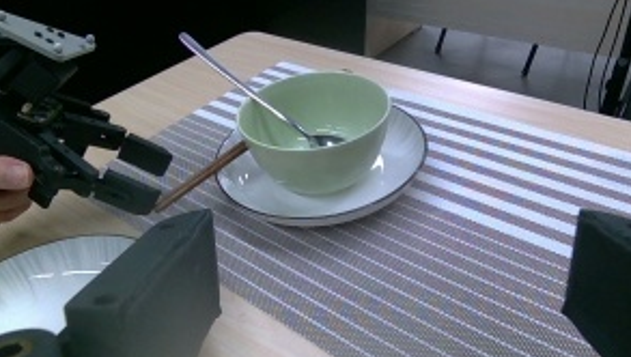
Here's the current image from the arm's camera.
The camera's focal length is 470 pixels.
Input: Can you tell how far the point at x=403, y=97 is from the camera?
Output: approx. 51.3 cm
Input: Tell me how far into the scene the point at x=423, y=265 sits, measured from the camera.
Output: approx. 32.4 cm
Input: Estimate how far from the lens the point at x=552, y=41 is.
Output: approx. 147.9 cm
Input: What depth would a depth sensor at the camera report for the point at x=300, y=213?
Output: approx. 37.3 cm
